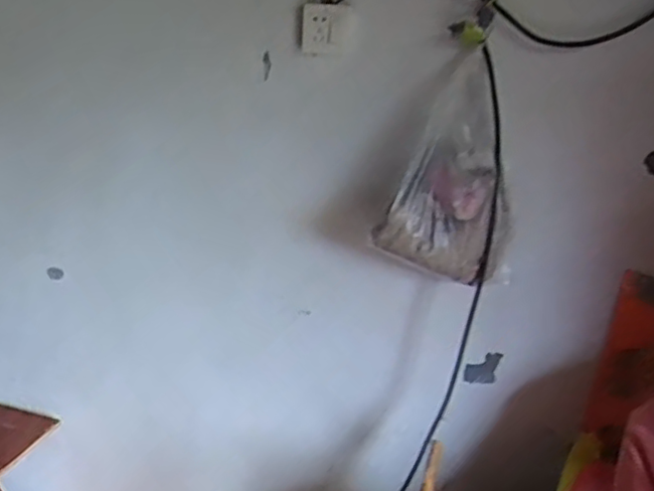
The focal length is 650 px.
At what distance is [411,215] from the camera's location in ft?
3.443

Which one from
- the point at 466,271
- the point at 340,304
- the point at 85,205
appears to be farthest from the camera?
the point at 85,205

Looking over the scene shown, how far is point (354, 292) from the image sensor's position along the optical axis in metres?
1.231

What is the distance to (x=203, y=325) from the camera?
4.483 ft

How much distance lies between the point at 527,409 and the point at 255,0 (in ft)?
2.989

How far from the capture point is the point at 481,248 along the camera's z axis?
106.9 centimetres

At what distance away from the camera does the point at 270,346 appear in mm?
1326

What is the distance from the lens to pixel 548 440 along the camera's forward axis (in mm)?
1222

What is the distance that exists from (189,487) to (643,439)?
0.997m

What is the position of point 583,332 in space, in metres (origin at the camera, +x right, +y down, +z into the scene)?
(0.618, 0.209, 1.566)

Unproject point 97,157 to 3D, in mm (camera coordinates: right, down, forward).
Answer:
(-482, -185, 1371)

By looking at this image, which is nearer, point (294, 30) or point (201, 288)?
point (294, 30)

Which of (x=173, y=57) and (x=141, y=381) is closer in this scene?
(x=173, y=57)

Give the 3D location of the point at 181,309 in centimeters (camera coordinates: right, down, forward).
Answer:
(-30.8, 13.5, 137.5)

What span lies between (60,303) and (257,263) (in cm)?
49.5

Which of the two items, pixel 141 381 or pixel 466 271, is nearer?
pixel 466 271

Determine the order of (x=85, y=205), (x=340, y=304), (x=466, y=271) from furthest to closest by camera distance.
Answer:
1. (x=85, y=205)
2. (x=340, y=304)
3. (x=466, y=271)

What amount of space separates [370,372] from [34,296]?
781mm

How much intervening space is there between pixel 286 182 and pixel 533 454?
70.4 centimetres

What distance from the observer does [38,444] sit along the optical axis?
1527mm

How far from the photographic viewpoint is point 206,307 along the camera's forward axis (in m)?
1.352

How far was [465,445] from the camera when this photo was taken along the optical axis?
4.189ft

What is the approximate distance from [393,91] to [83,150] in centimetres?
67.9
